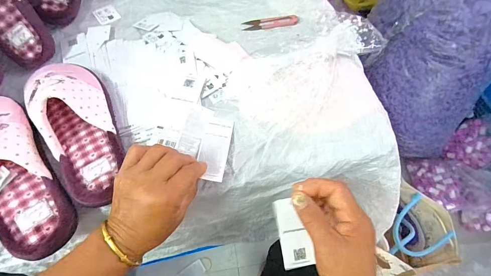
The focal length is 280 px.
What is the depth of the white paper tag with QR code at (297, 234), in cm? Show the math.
Edge pixels: (288, 197), (301, 267)
Real span across the view: about 9.1 cm
Span in pixels = sqrt((301 - 288)^2 + (267 - 197)^2) = 71 px
Distance = focal length * real span / span in pixels = 280 * 9.1 / 71 = 35.9 cm
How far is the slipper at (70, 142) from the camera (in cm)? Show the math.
Edge pixels: (45, 65), (109, 203)
Real span across the view: about 20.0 cm
Span in pixels = sqrt((109 - 45)^2 + (203 - 65)^2) = 152 px
Distance = focal length * real span / span in pixels = 280 * 20.0 / 152 = 36.8 cm
